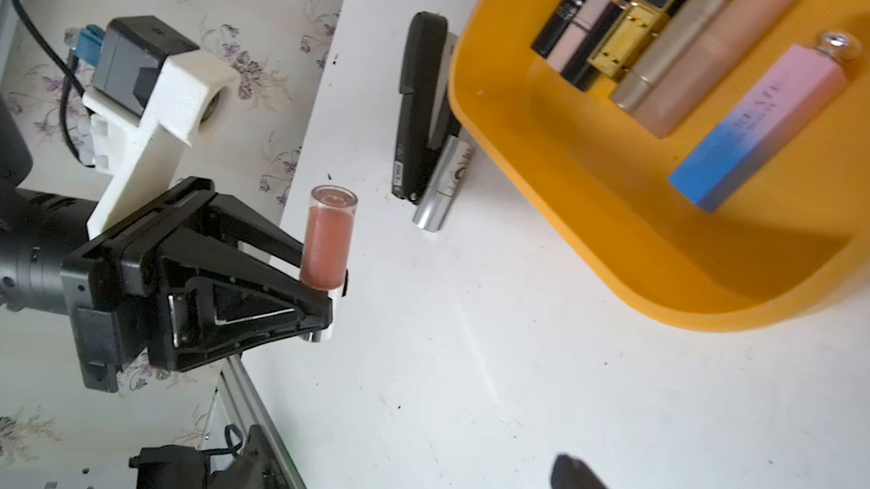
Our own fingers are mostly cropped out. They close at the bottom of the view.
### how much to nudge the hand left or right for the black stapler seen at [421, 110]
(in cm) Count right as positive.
+1.7

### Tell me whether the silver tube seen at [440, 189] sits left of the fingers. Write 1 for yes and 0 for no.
0

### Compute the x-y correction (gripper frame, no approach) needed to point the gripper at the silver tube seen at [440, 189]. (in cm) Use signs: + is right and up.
[+3.2, -6.0]

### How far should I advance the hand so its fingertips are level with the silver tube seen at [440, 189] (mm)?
287

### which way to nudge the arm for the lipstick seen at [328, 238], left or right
left

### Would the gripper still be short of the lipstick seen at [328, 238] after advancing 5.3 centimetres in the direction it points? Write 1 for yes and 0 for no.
1

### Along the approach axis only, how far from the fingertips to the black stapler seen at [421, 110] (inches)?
12.8

